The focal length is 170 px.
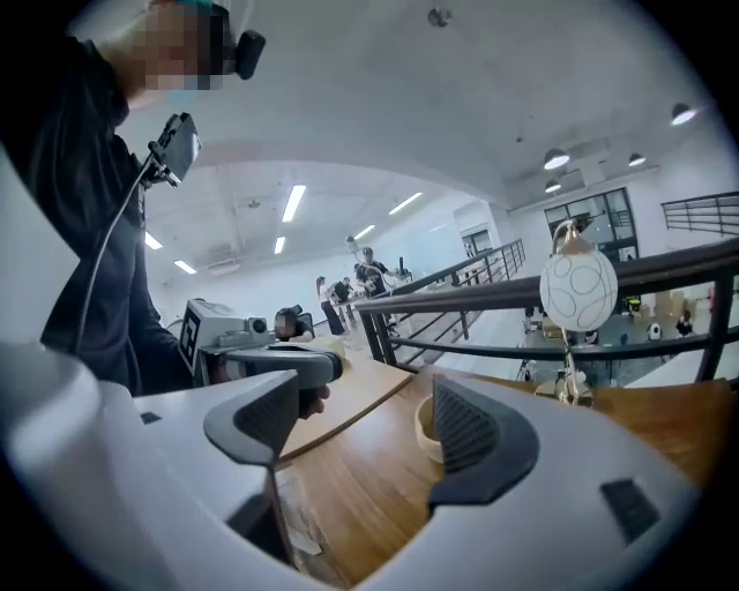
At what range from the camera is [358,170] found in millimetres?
3383

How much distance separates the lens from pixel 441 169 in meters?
1.96

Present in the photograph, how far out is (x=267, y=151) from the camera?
3.119 feet

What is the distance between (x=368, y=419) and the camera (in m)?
0.49

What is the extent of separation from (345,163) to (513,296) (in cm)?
167.7

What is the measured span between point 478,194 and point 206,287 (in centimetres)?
817.1

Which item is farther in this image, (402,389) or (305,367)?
(402,389)

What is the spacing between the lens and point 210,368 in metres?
0.16

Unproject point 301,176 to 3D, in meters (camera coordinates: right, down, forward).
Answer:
(-1.280, -2.383, 3.081)

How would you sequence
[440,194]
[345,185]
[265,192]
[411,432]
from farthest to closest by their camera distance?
[440,194] → [345,185] → [265,192] → [411,432]

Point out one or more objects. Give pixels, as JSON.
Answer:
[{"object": "holder", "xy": [430, 433]}]

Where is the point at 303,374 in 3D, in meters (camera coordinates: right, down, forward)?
(-0.053, 0.071, 0.138)

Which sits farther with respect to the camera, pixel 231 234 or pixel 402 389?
pixel 231 234

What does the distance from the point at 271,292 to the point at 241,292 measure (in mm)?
1047

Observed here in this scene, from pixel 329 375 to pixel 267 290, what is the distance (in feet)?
21.05

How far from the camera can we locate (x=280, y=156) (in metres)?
1.05

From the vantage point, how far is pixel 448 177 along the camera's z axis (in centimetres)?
206.8

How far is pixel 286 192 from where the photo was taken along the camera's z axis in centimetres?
348.9
